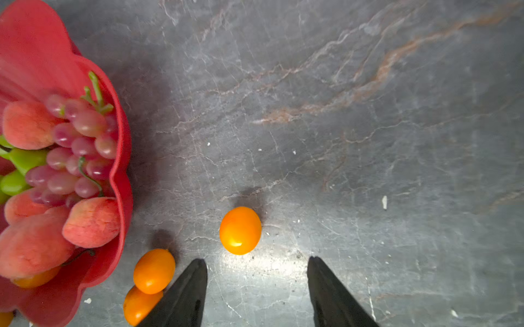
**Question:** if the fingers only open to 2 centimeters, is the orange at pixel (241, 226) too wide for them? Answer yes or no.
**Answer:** yes

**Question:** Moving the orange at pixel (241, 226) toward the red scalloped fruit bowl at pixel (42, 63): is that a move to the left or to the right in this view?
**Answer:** left

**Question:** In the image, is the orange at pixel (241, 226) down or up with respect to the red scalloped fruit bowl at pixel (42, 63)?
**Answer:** down

